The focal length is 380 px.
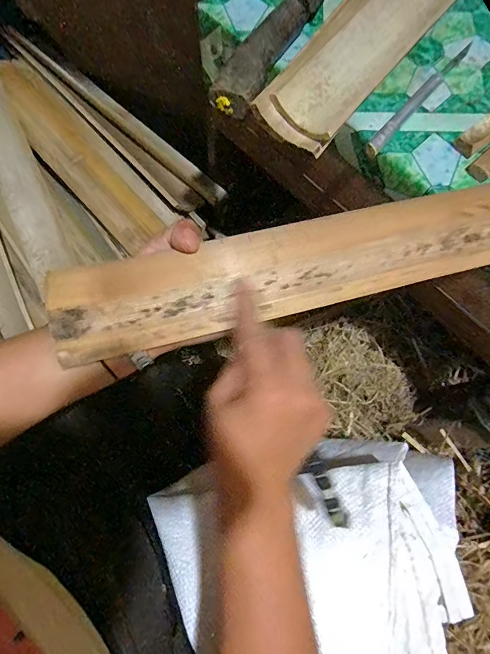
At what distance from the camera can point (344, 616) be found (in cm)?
32.1

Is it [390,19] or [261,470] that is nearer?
[261,470]

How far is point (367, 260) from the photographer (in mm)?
294

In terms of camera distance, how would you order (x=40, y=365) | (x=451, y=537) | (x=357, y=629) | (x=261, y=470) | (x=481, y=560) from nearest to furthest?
(x=261, y=470) → (x=40, y=365) → (x=357, y=629) → (x=451, y=537) → (x=481, y=560)

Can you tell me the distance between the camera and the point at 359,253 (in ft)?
0.96

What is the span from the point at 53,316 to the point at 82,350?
0.100 ft

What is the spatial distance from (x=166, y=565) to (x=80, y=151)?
1.895 feet

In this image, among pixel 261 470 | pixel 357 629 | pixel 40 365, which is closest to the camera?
pixel 261 470

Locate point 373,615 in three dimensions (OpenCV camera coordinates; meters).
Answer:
(0.110, 0.246, 0.320)

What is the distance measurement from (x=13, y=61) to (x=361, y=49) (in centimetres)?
57.6

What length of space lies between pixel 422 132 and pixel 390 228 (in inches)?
4.98

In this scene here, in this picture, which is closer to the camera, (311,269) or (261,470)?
(261,470)

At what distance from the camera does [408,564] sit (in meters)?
0.34

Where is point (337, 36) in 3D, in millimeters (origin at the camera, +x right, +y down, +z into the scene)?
(85, -265, 343)

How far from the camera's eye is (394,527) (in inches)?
13.59

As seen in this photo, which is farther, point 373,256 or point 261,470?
point 373,256

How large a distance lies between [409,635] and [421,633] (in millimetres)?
15

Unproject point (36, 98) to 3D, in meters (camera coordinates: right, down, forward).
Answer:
(-0.328, -0.360, 0.591)

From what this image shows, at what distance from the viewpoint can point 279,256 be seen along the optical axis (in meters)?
0.29

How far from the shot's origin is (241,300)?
0.922ft

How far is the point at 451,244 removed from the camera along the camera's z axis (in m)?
0.30

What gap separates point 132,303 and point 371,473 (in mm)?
288

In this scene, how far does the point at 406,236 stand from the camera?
0.30 m
